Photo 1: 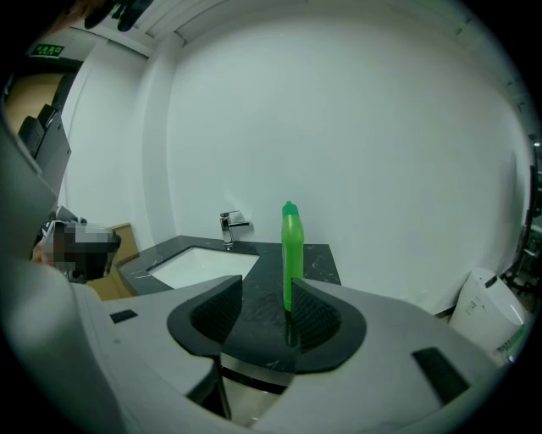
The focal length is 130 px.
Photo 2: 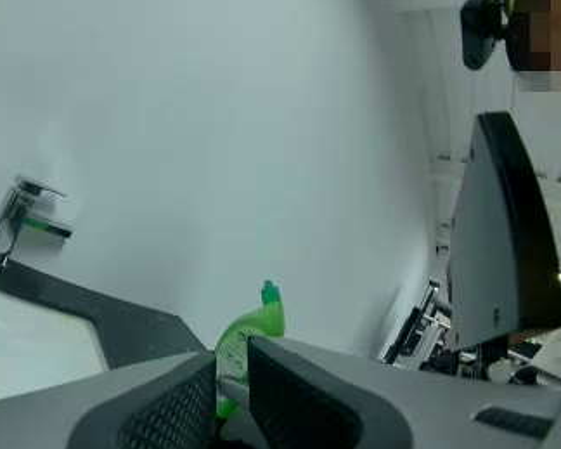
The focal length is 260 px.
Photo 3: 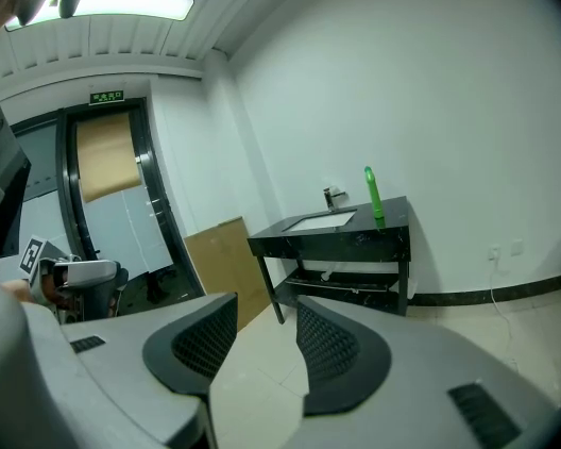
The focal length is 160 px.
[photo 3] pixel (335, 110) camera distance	91.4 centimetres
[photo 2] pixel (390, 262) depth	217.8 centimetres
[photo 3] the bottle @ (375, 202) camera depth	65.1 centimetres
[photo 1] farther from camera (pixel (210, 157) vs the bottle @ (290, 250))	pixel (210, 157)
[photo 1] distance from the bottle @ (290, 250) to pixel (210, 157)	68.8 centimetres
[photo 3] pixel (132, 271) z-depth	107.9 centimetres
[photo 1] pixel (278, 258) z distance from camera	48.7 centimetres
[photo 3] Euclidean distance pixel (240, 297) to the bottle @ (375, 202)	137.0 centimetres
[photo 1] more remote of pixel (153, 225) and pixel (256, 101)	pixel (153, 225)
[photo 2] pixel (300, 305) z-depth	123.1 centimetres
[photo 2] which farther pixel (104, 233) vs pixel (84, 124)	pixel (104, 233)
